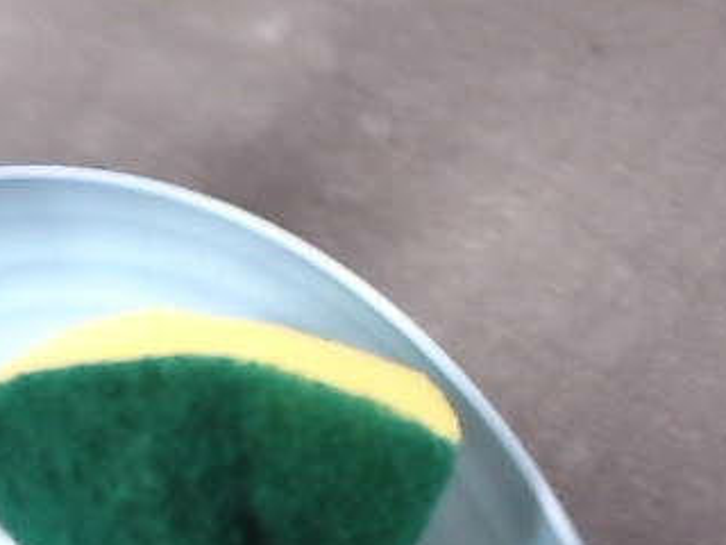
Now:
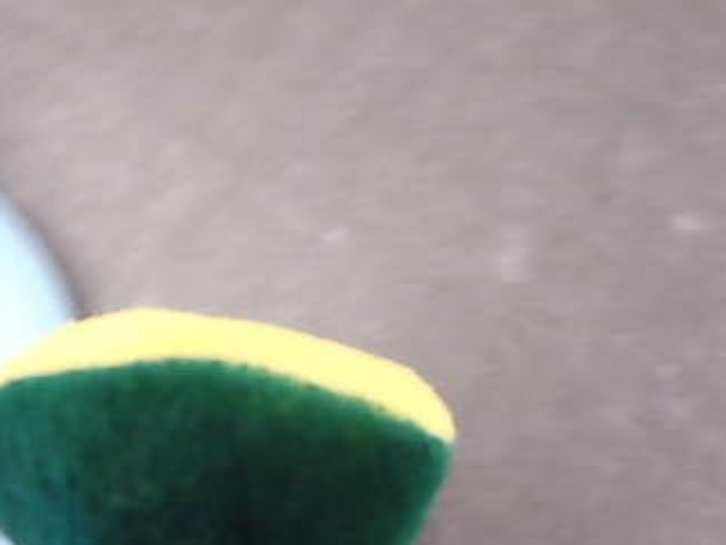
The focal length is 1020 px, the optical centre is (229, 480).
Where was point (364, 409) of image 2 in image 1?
moved
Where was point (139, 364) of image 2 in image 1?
moved
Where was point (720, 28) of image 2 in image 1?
out of view
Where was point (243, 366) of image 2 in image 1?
moved
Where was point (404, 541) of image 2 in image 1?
on the gripper
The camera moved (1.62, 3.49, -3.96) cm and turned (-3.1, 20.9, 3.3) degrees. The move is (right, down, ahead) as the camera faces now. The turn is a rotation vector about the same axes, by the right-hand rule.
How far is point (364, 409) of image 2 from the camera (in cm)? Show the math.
In image 1: it moved, so can't triangulate
Estimated depth ≈ 10.3 cm
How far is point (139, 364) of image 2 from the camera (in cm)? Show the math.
In image 1: it moved, so can't triangulate
Estimated depth ≈ 9.7 cm
